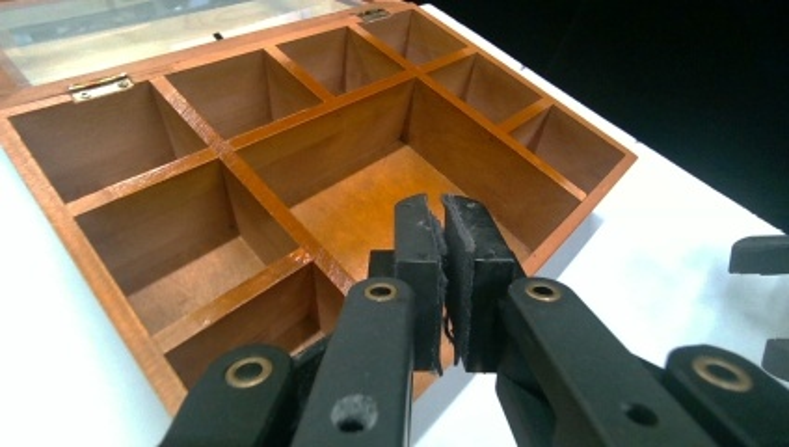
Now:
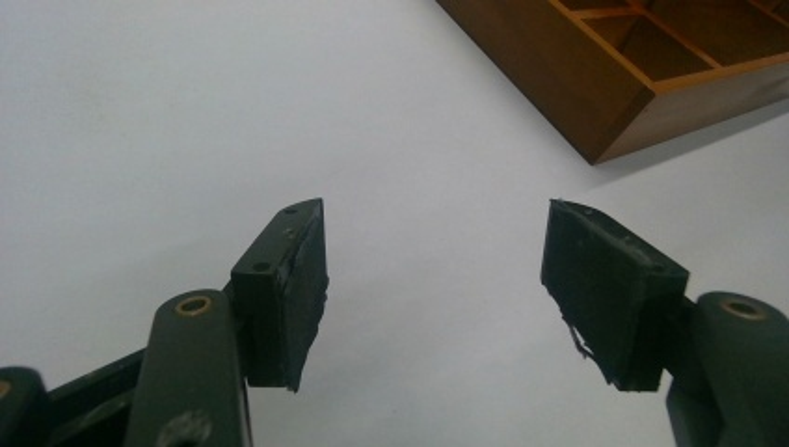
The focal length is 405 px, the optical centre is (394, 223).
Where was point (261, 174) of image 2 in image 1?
out of view
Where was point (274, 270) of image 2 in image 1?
on the gripper
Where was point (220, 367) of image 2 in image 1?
on the gripper
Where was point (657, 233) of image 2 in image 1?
out of view
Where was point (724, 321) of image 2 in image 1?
on the gripper
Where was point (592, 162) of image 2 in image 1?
out of view
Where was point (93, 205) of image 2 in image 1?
out of view
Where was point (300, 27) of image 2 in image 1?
out of view
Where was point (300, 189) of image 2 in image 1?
out of view
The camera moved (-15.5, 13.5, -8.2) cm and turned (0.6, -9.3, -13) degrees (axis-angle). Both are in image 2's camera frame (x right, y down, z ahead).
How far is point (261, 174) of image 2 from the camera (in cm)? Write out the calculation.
In image 1: out of view, so can't triangulate
Depth ≈ 17.9 cm
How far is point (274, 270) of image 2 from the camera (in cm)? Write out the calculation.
In image 1: it moves with the camera, so can't triangulate
Depth ≈ 7.0 cm
